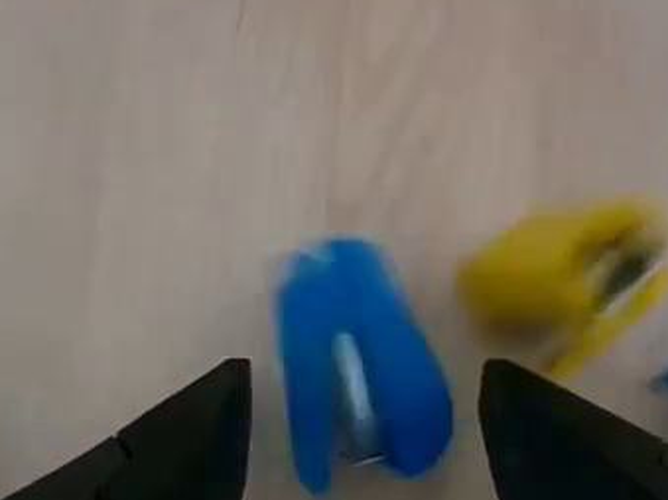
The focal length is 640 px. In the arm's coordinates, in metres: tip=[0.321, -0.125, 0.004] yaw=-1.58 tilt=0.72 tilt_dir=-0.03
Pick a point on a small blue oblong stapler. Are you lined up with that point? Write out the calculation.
Small blue oblong stapler: pixel (351, 369)
Where the gripper would land, going straight down: (364, 387)
Offset right in the image: about -0.002 m
Offset up in the image: about 0.002 m
Image right, in the arm's axes = (cos(yaw), sin(yaw)) = (cos(-1.58), sin(-1.58)) = (-0.009, -1.000)
Image up, in the arm's axes = (-sin(yaw), cos(yaw)) = (1.000, -0.009)
Move = offset right * image right + offset up * image up = -0.002 * (-0.009, -1.000) + 0.002 * (1.000, -0.009) = (0.002, 0.002) m
Target = tip + move = (0.321, -0.125) + (0.002, 0.002) = (0.323, -0.123) m
Length of the move = sqrt(0.002^2 + 0.002^2) = 0.003 m
Lined up (within 0.02 m)? 0.003 < 0.02, so yes
